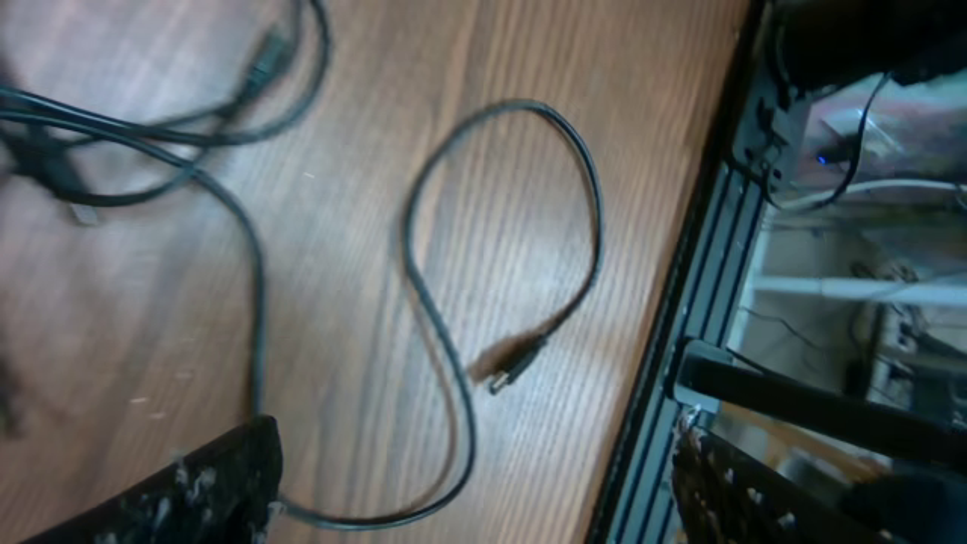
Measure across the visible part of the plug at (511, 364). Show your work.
True size ~ 4.5 cm
Opposite edges: (489, 387), (542, 334)
Apparent size = sqrt((542 - 489)**2 + (387 - 334)**2) = 75 px
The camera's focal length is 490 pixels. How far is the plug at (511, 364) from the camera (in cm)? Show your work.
Distance = focal length * true size / apparent size = 490 * 4.5 / 75 = 29.4 cm
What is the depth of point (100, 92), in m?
0.208
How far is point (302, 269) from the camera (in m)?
0.248
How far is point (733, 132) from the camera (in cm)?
34.5
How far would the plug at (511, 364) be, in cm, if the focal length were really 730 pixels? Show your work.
Distance = focal length * true size / apparent size = 730 * 4.5 / 75 = 43.8 cm
